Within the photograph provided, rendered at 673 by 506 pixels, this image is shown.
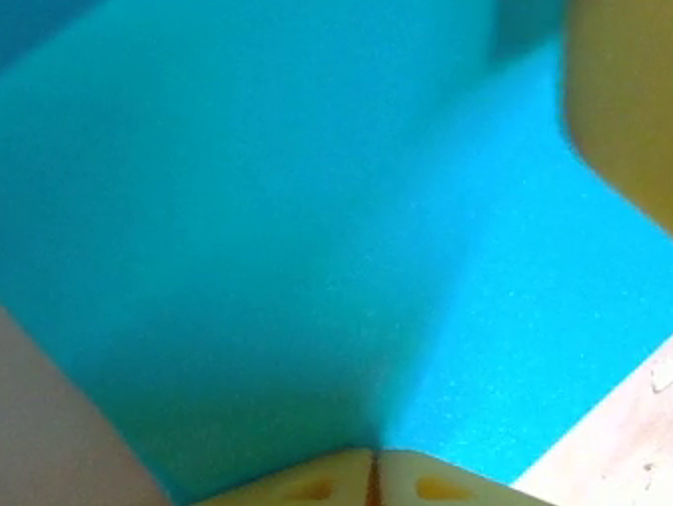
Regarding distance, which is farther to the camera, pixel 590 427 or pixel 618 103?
pixel 590 427

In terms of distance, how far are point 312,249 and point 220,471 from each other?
0.082ft

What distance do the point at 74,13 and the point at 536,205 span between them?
58 millimetres

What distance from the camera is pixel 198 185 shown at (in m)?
0.070

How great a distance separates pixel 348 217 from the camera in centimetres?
8.0

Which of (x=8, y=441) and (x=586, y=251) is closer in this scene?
(x=8, y=441)

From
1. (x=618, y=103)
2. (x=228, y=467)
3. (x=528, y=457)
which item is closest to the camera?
(x=618, y=103)

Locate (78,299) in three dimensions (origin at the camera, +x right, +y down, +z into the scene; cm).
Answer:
(-2.2, 0.4, 6.9)

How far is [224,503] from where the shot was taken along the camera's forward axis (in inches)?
3.10

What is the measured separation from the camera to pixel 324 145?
76 mm

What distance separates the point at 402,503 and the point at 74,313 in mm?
36

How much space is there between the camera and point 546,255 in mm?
98

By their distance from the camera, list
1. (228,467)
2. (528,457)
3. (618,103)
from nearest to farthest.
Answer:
(618,103)
(228,467)
(528,457)

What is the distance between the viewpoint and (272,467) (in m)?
0.087

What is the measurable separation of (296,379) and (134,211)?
0.027 metres

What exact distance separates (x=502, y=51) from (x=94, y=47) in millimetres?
44

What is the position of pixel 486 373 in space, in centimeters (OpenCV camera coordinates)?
(1.9, 1.5, 9.9)

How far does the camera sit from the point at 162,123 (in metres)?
0.067

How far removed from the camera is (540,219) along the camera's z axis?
96 mm

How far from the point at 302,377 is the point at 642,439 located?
6.9 cm

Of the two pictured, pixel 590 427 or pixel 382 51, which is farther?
pixel 590 427

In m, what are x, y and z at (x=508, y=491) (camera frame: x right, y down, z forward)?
(0.017, 0.024, 0.080)

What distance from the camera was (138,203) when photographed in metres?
0.068
